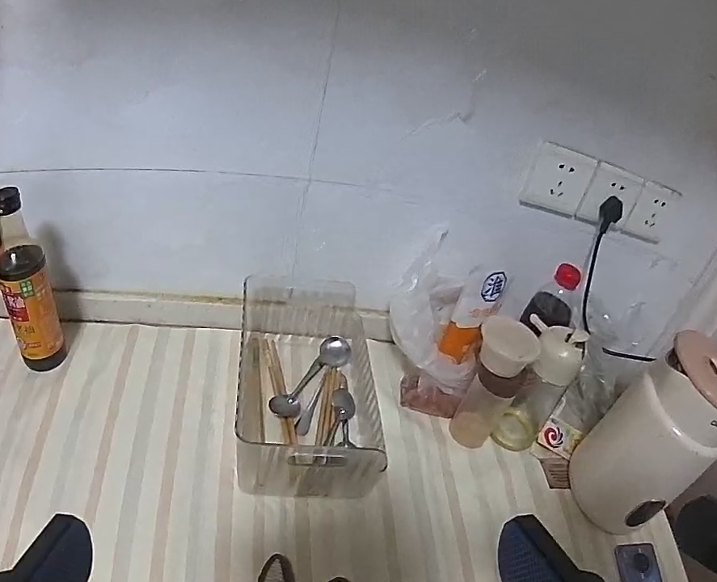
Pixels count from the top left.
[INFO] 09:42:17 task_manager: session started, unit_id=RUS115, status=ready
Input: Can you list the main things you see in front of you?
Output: I see a clear bin of spoons and chopsticks, several bottles, a plastic bag, a cream-coloured appliance, and wall sockets with a black plug.
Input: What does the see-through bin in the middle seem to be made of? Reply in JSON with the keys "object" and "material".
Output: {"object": "see-through bin", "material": "clear plastic"}
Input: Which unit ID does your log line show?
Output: Unit ID RUS115
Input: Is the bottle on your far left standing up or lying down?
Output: The bottle on the far left is standing upright.
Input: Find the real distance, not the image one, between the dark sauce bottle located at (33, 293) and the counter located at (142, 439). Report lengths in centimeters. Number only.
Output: 21.6
